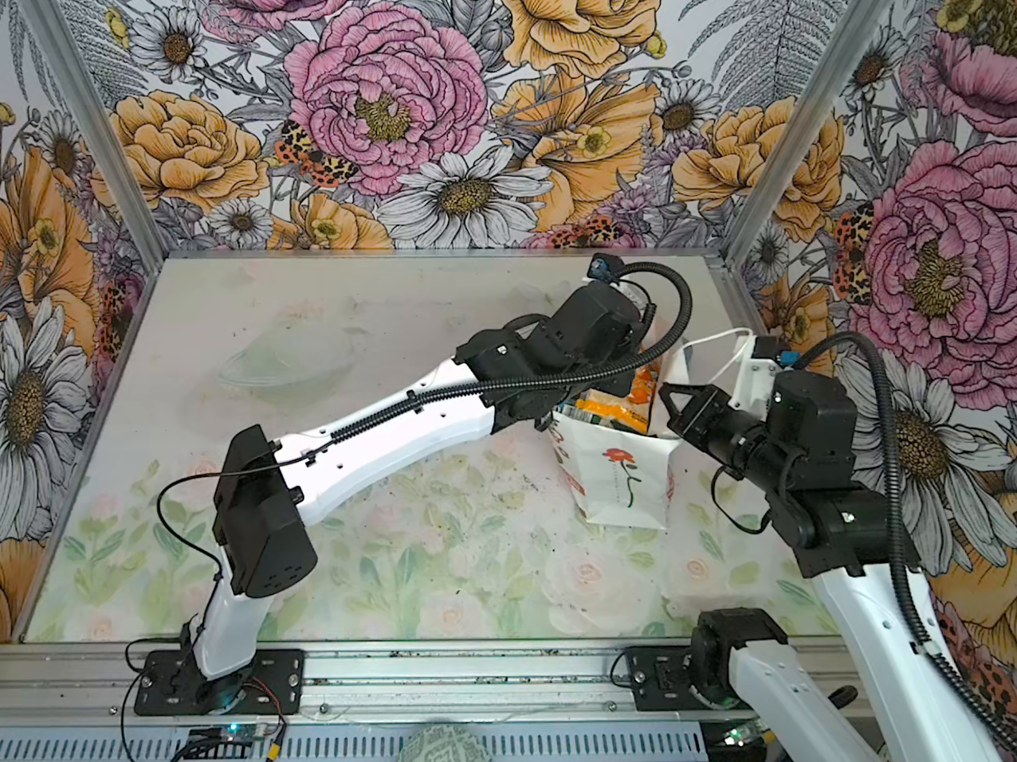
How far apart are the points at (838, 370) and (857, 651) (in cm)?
63.1
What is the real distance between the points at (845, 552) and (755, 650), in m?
0.231
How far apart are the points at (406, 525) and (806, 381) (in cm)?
55.4
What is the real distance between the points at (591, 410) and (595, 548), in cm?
24.9
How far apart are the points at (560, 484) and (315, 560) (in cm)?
52.2
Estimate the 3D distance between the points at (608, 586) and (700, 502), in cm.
20.1
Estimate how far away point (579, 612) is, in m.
0.810
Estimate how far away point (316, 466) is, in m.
0.471
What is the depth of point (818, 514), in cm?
49.9
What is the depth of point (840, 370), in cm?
98.0
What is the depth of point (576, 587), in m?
0.830
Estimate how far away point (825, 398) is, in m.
0.528
